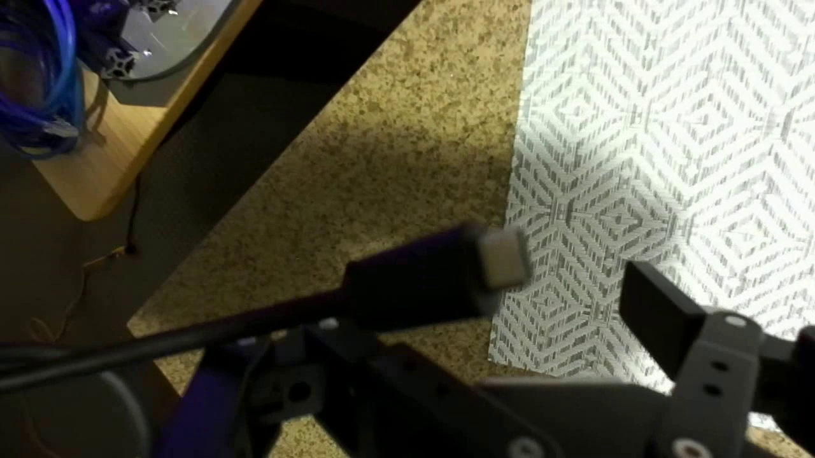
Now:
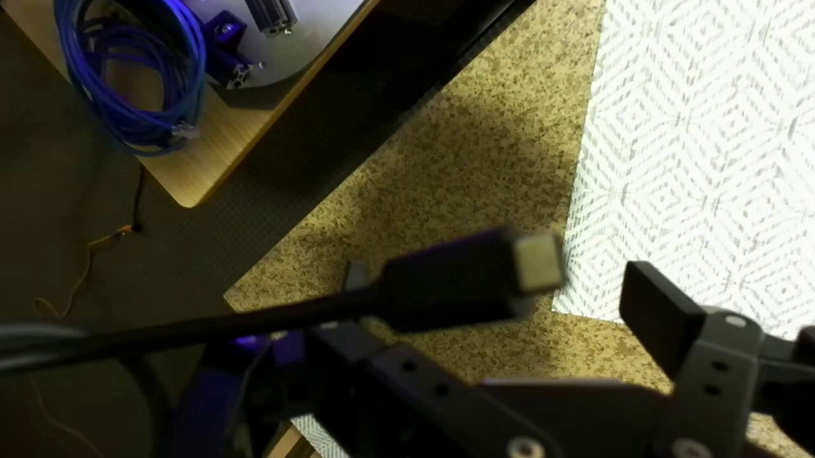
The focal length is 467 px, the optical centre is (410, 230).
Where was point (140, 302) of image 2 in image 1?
hidden
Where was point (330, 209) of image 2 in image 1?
[232, 226]
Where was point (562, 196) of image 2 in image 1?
[494, 215]
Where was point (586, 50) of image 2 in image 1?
[515, 27]
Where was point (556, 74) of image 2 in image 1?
[480, 59]
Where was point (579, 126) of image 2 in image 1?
[511, 124]
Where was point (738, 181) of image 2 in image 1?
[717, 198]
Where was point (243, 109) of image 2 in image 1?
[135, 107]
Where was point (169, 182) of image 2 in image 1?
[64, 191]
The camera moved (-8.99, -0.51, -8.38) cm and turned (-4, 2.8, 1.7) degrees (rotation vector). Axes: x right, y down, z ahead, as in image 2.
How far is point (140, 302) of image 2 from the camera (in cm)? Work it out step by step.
Same point in image 1: hidden, so can't triangulate
Estimated depth ≈ 191.0 cm
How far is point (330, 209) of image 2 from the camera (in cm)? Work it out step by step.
Same point in image 1: (232, 226)
Lens distortion: small
Corrected for the turn = (232, 226) rotated by (4, -2.8, -1.7) degrees = (204, 199)
Parallax in x = 204 - 330 = -126 px
Pixels from centre = 204 - 410 = -206 px
Depth = (focal length * move right - pixels from centre * move ahead) / parallax = (467 * (-8.99) - (-206) * (-8.38)) / (-126) = (-4198.33 - 1726.28) / (-126) = -5924.61 / (-126) = 47.0 cm
